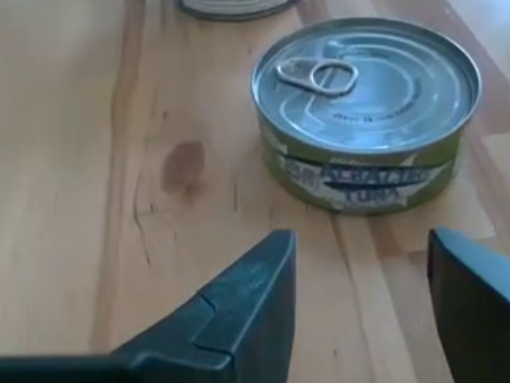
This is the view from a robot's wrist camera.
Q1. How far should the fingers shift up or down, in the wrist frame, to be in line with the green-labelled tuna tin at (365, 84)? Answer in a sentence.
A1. The vertical component of the green-labelled tuna tin at (365, 84)'s offset from the gripper axis, in the wrist image, is 1.5 cm up.

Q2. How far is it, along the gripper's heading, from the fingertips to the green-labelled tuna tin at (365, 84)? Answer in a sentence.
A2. The gripper's remaining advance to be level with the green-labelled tuna tin at (365, 84) is 9.9 cm.

